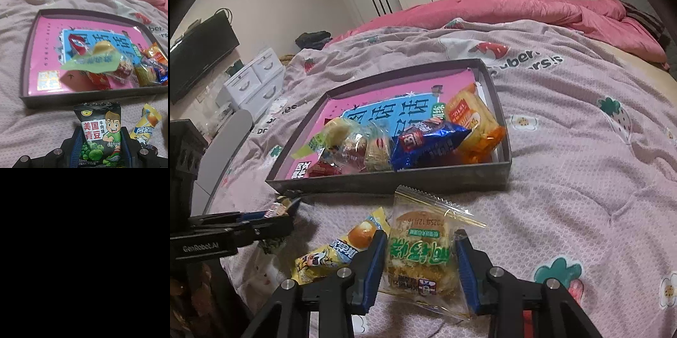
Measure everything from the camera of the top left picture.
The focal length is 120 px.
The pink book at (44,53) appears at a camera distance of 190 mm.
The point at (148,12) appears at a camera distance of 408 mm.
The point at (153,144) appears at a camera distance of 143 mm.
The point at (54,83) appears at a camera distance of 164 mm.
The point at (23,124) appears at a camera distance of 125 mm.
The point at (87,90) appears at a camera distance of 168 mm.
